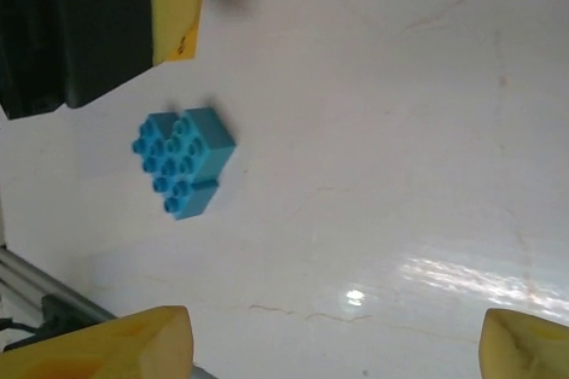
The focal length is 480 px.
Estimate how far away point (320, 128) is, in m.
0.23
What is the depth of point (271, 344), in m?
0.28
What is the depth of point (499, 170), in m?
0.17
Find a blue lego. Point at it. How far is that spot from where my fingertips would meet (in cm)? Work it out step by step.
Where the fingertips would meet: at (336, 330), depth ~ 9.4 cm
Blue lego: at (185, 149), depth ~ 27.6 cm
Forward = object depth - fingertip depth = 27.6 - 9.4 = 18.2 cm
Right of the fingertips ~ -8.5 cm
Down from the fingertips ~ -4.0 cm
Total distance = sqrt(forward**2 + right**2 + down**2) = sqrt(18.2**2 + (-8.5)**2 + (-4.0)**2) = 20.5 cm
